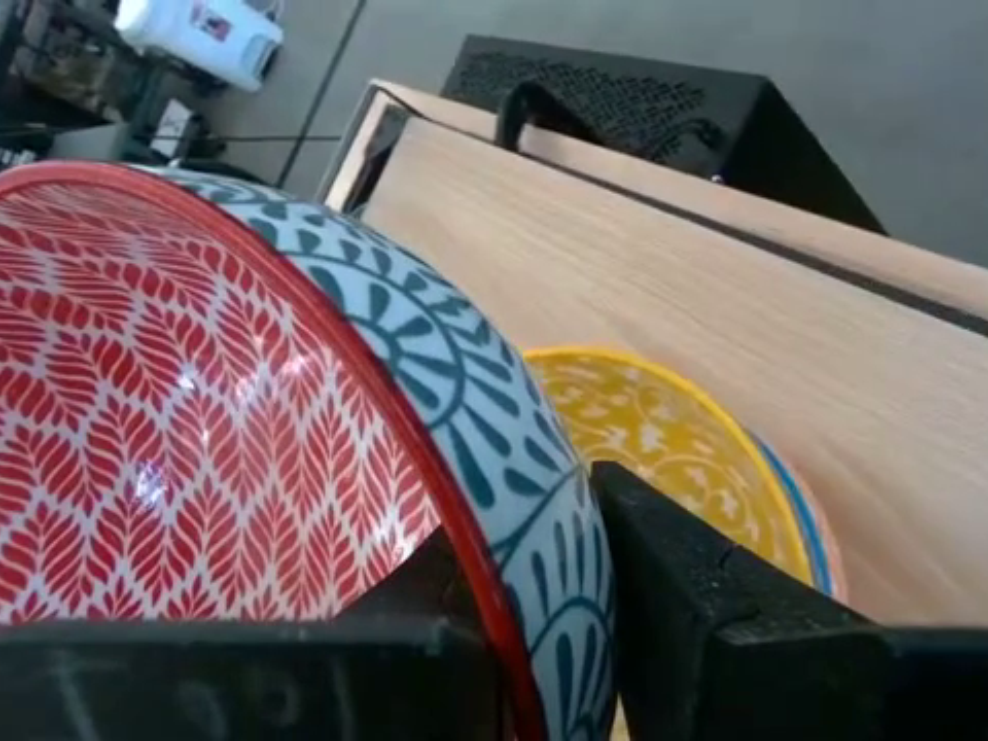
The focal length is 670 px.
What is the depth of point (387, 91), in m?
0.733
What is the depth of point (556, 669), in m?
0.068
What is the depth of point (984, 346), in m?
0.188
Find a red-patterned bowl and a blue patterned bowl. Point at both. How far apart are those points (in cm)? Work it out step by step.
Red-patterned bowl: at (208, 394), depth ≈ 13.9 cm
Blue patterned bowl: at (523, 525), depth ≈ 6.8 cm
Gap across the image ≈ 6.4 cm
Depth gap = 13.9 − 6.8 = 7.1 cm
Straight-line distance = √(gap across the image² + depth gap²) = √(6.4² + 7.1²) = 9.6 cm
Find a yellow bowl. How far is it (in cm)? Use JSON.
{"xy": [593, 383], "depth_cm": 21.2}
